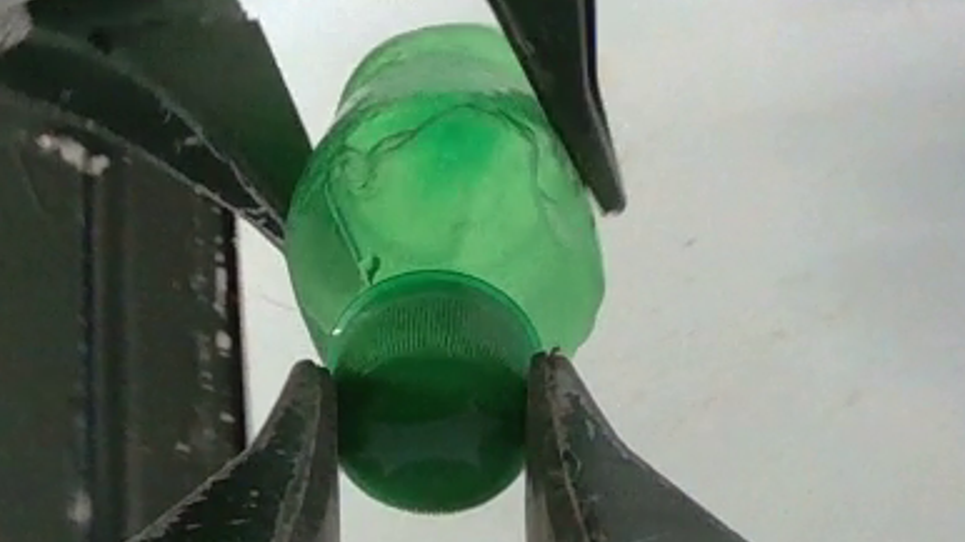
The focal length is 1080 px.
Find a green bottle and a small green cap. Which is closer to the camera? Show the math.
Green bottle: at (441, 241), depth ≈ 17.6 cm
Small green cap: at (433, 353), depth ≈ 14.6 cm
Comparison: 14.6 < 17.6
Closer to the camera: small green cap
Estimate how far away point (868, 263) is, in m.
0.445
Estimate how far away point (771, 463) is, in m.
0.423
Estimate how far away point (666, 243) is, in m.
0.453
